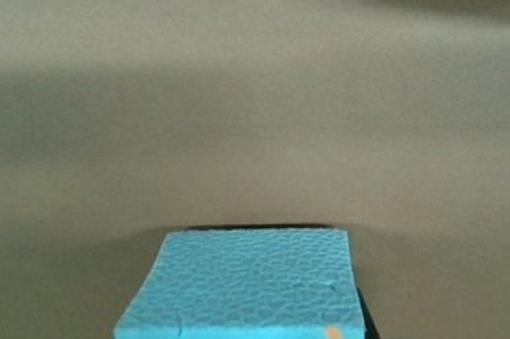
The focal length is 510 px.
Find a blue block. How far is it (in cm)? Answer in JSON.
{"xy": [239, 337], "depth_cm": 11.3}
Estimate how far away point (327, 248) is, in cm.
15.6
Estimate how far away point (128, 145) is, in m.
0.172
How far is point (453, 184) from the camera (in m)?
0.173
